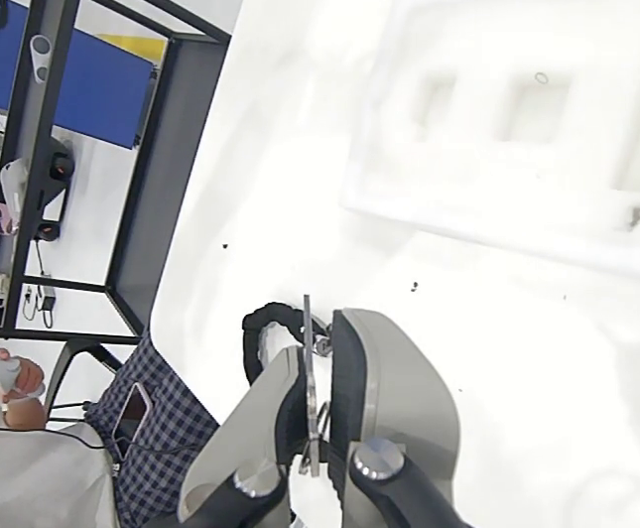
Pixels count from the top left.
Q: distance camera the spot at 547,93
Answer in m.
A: Approximately 0.364 metres.
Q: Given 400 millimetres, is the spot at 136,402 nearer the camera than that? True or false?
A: False.
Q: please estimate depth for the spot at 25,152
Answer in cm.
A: Approximately 107.1 centimetres.
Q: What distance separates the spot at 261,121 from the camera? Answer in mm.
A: Approximately 659 millimetres.
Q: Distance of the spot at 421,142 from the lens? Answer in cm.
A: Approximately 43.5 centimetres.
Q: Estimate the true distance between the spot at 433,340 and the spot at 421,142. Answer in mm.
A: Approximately 176 millimetres.
